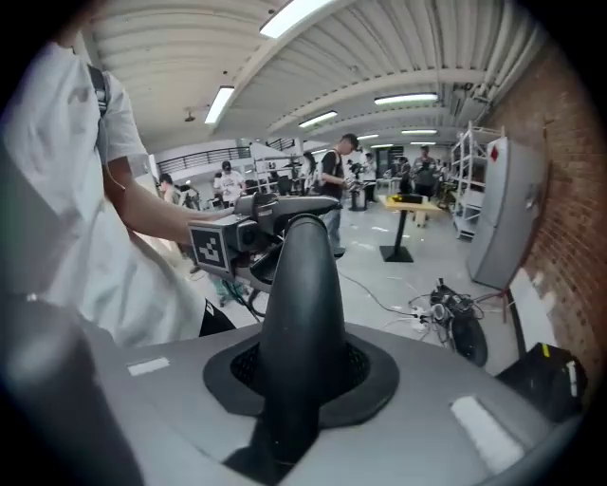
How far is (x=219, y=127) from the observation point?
2.60m

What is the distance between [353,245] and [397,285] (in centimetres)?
94.2

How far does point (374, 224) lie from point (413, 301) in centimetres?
195.5

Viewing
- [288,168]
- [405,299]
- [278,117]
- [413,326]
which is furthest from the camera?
[288,168]

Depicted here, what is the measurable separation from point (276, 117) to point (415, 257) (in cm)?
433.6

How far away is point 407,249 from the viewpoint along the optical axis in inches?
71.27

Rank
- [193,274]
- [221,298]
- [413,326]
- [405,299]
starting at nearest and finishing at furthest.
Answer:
[413,326] < [405,299] < [221,298] < [193,274]

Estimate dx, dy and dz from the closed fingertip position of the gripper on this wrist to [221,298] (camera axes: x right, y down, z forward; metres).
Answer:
(-0.856, 0.479, 1.225)

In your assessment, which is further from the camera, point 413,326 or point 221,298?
point 221,298

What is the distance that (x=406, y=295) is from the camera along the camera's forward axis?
1150 millimetres

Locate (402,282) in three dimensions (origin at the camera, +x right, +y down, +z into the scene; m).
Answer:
(1.027, 0.362, 1.302)

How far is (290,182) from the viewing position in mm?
3781

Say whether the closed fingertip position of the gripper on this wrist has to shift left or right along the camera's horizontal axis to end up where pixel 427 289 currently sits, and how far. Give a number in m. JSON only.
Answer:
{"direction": "right", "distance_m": 1.236}

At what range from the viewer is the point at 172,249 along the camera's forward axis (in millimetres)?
2122

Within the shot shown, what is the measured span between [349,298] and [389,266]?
0.72 metres

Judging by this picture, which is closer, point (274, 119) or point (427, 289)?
point (427, 289)

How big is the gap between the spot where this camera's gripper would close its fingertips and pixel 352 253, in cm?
192.2

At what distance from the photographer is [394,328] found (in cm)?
90.3

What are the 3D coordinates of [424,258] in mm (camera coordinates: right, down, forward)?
(1593, 146, 1568)

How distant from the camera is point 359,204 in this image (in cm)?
376.7

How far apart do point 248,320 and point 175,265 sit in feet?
7.42

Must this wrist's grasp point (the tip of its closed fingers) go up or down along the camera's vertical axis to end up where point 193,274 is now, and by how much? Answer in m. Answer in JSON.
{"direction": "down", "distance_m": 0.364}

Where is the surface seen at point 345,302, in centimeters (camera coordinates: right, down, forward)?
(37.4, 49.2, 121.7)

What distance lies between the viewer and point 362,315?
1.07 meters

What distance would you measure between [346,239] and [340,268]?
779 mm

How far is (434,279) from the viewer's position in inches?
48.45
